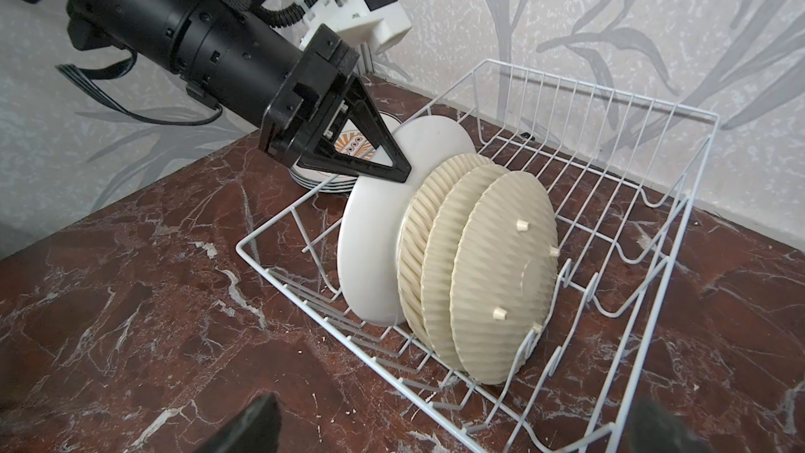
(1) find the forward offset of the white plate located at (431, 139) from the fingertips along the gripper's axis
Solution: 0.240 meters
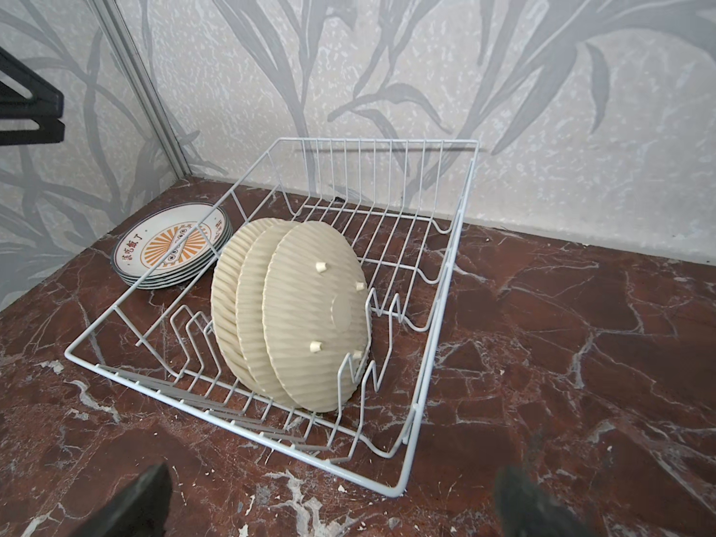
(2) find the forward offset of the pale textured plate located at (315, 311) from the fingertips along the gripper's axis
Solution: 0.202 meters
